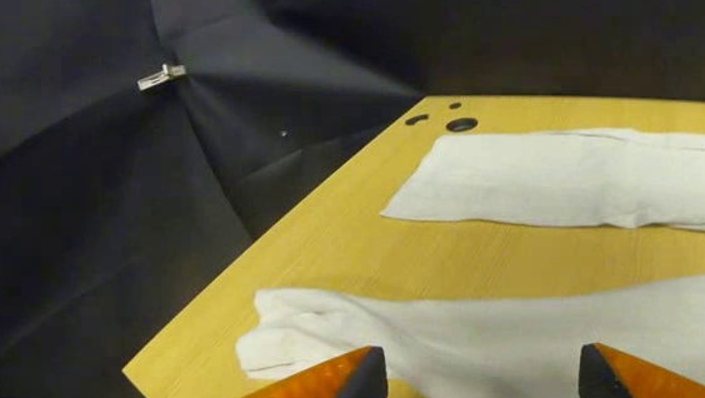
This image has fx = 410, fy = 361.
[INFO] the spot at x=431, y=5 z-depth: 58.7 cm
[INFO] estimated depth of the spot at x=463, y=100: 74.2 cm
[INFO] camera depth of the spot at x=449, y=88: 74.4 cm
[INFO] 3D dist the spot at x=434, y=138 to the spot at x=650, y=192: 36.6 cm
